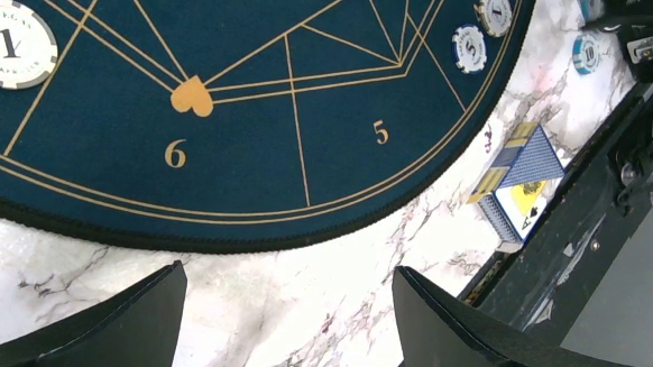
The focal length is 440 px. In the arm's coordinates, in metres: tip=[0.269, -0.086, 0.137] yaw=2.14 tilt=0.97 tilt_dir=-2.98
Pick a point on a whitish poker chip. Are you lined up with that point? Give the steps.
Whitish poker chip: at (3, 42)
Going straight down, the gripper lands at: (191, 251)
Error right in the image ~ -0.089 m
Error up in the image ~ 0.101 m
Image right, in the arm's axes = (cos(yaw), sin(yaw)) = (cos(2.14), sin(2.14)) = (-0.539, 0.842)
Image up, in the arm's axes = (-sin(yaw), cos(yaw)) = (-0.842, -0.539)
Move = error right * image right + error up * image up = -0.089 * (-0.539, 0.842) + 0.101 * (-0.842, -0.539) = (-0.037, -0.129) m
New position = tip + move = (0.269, -0.086) + (-0.037, -0.129) = (0.232, -0.215) m
Length of the move = sqrt((-0.037)**2 + (-0.129)**2) = 0.134 m
Lined up (within 0.02 m)? 0.134 >= 0.02, so no
